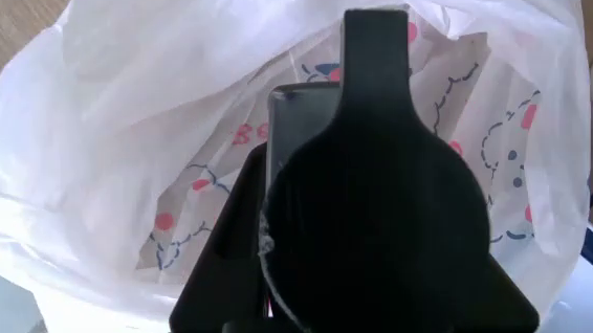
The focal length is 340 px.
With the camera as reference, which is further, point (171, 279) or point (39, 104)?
point (171, 279)

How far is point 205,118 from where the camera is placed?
240mm

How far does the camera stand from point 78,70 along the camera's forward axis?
7.96 inches

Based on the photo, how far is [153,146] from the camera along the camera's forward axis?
0.233 meters

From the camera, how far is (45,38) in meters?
0.189

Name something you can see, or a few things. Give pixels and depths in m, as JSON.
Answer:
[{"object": "bag", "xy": [119, 141], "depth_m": 0.222}]

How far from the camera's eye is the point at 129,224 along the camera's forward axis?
0.228 meters

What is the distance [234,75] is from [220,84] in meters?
0.011

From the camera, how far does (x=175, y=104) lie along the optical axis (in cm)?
23.4

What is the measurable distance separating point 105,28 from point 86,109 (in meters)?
0.051

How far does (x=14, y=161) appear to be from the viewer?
17.2 centimetres

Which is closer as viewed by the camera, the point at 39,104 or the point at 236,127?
the point at 39,104

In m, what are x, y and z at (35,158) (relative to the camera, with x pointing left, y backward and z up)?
(0.141, -0.182, 0.004)

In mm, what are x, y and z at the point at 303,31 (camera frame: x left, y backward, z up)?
(-5, -238, 94)

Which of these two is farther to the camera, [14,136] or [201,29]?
[201,29]

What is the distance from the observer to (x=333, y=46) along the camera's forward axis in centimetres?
24.4

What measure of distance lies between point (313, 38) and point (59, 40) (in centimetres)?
15.6
